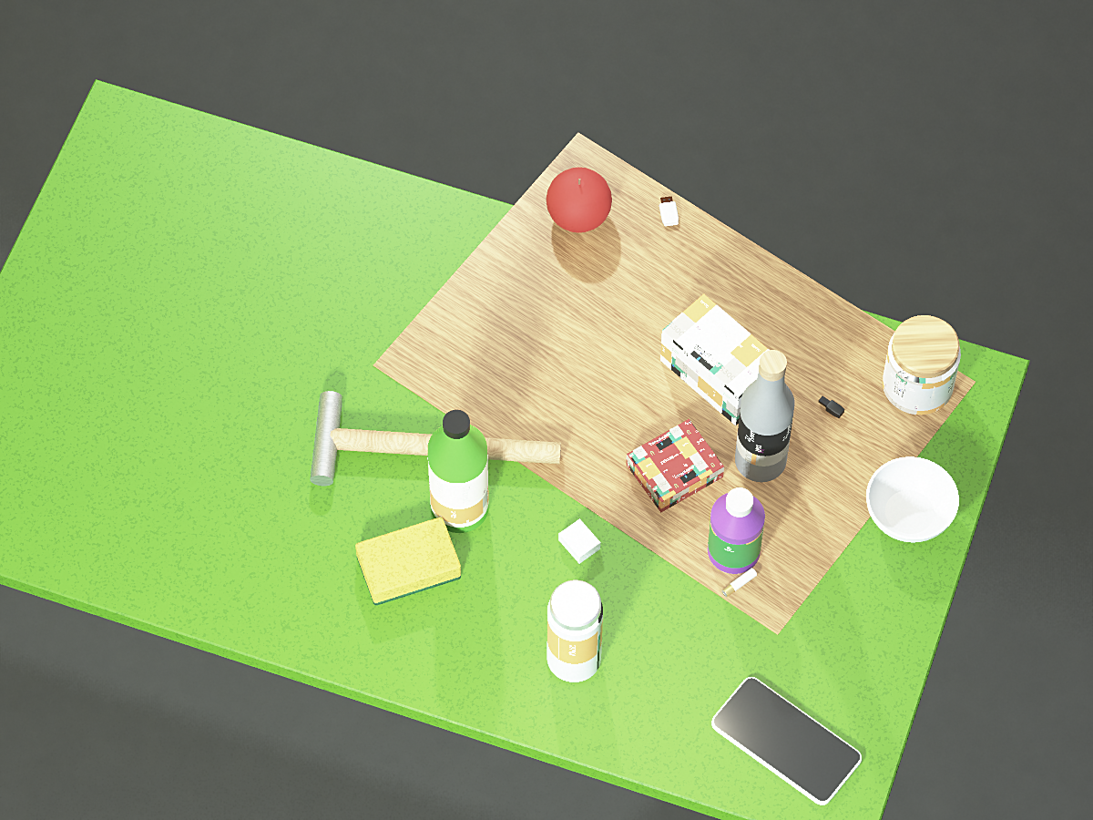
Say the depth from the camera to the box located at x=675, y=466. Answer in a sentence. Seen from the camera, the box located at x=675, y=466 lies at a depth of 3.95 meters.
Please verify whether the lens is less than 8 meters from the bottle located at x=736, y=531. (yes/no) Yes
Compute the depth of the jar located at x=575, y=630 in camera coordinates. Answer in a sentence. As far as I can tell, the jar located at x=575, y=630 is 3.73 meters from the camera.
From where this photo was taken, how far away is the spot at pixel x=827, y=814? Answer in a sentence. The spot at pixel x=827, y=814 appears at a camera distance of 3.78 meters.
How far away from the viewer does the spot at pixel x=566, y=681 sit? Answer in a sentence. The range from the camera to the spot at pixel x=566, y=681 is 3.85 meters.
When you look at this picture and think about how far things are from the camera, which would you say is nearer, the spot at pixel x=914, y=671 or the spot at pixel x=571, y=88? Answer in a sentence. Measured from the camera, the closer of the spot at pixel x=914, y=671 and the spot at pixel x=571, y=88 is the spot at pixel x=914, y=671.
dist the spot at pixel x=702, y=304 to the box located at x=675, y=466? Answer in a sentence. The box located at x=675, y=466 lies at a distance from the spot at pixel x=702, y=304 of about 0.20 meters.
